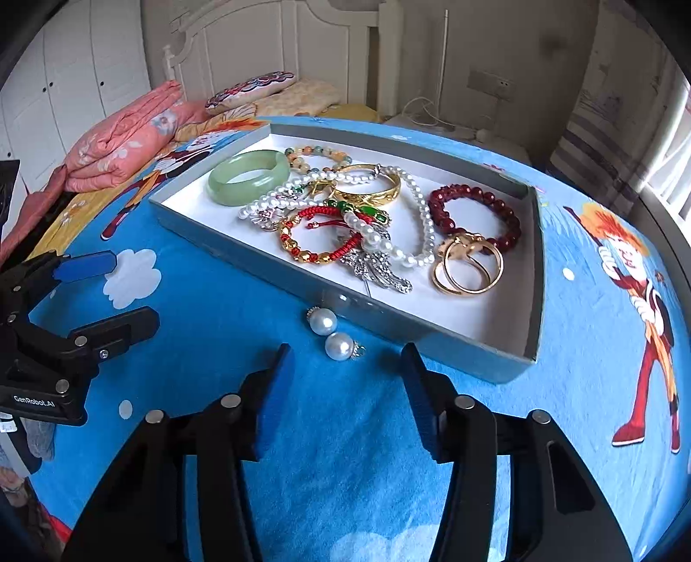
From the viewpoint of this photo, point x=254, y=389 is 8.4 cm away.
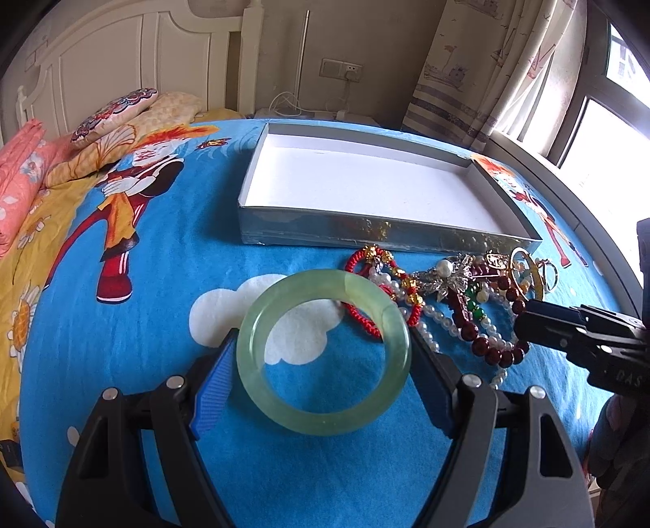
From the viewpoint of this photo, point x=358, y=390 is 11.6 cm away.
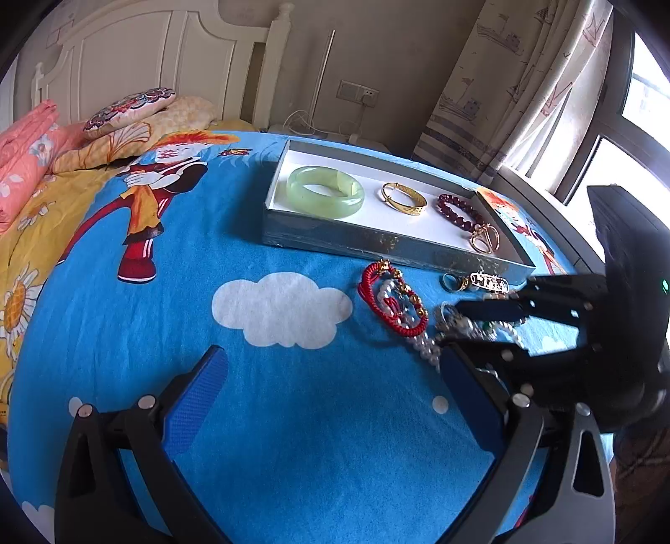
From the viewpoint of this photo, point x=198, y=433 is 9.4 cm away.
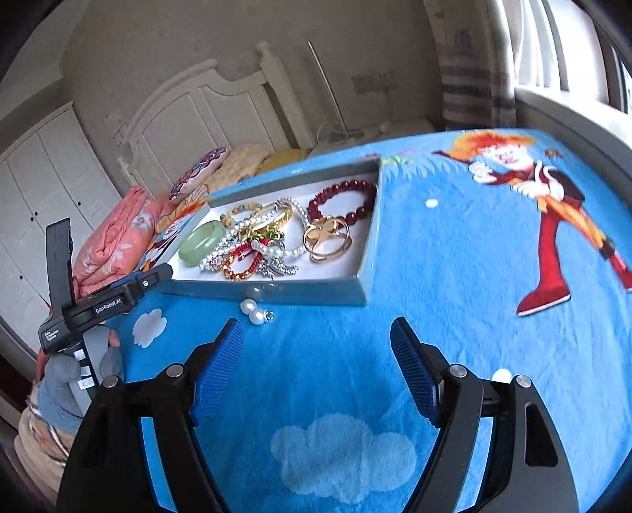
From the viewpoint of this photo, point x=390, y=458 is 9.0 cm away.
